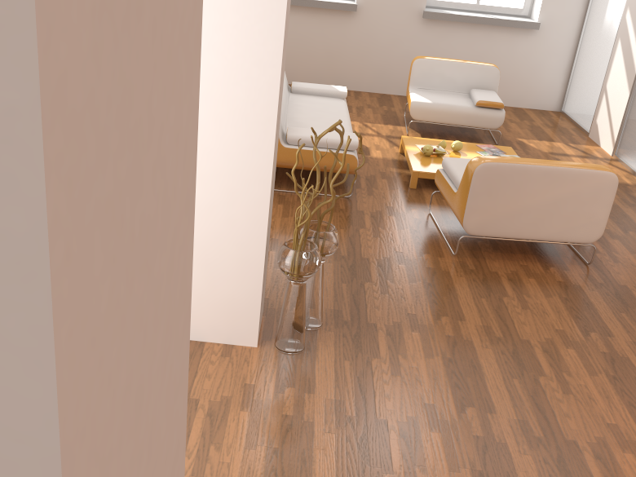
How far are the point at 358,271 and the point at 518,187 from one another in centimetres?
111

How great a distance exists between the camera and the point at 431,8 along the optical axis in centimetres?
880

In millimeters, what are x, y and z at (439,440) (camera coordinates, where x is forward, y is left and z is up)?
(2972, -496, -830)

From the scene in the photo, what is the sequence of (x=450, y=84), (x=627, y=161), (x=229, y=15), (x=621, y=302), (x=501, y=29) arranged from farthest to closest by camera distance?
(x=501, y=29)
(x=450, y=84)
(x=627, y=161)
(x=621, y=302)
(x=229, y=15)

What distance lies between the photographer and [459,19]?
334 inches

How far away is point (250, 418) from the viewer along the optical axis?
2956mm

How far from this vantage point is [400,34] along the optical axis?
8.64 meters

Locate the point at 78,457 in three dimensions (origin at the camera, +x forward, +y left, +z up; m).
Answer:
(0.48, 0.16, -0.15)

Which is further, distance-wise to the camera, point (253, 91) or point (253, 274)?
point (253, 274)

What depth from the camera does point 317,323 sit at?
12.0 ft

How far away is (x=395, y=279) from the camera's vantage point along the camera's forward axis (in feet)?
14.1

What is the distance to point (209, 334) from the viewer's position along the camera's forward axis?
11.2 ft

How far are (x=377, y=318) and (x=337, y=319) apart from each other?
0.22 meters

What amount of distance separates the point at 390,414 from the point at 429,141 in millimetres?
3899

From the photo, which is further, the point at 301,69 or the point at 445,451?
the point at 301,69

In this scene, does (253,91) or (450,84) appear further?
(450,84)

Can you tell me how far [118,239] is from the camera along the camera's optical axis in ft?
1.74

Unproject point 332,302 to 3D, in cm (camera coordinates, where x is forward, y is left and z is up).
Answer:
(394, -8, -35)

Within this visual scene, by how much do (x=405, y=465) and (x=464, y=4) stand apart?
7182 mm

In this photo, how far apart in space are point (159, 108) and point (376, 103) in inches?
312

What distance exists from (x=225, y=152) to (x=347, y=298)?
1296 mm

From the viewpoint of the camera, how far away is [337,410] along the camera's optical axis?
307 cm

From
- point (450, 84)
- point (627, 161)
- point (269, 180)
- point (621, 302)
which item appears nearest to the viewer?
point (269, 180)
